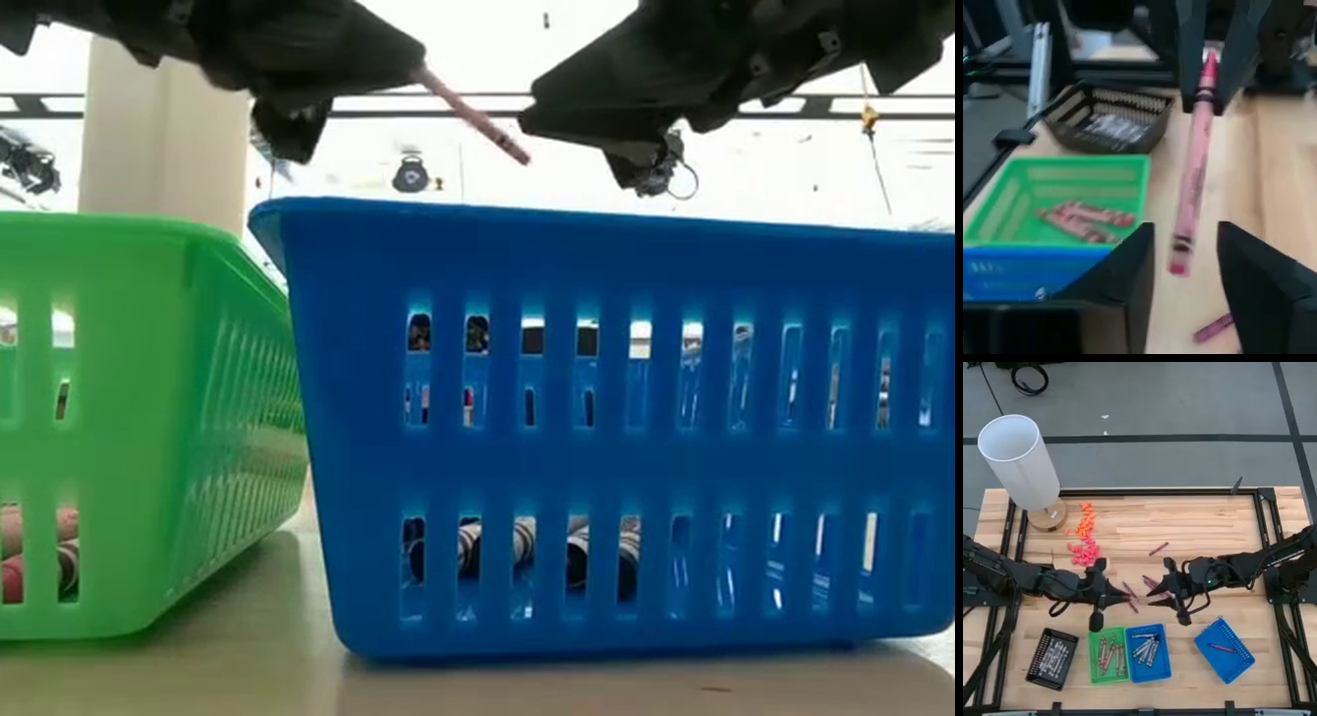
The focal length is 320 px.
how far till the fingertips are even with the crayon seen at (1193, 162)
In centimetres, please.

1.3

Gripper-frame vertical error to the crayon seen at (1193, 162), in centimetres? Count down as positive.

-2.1

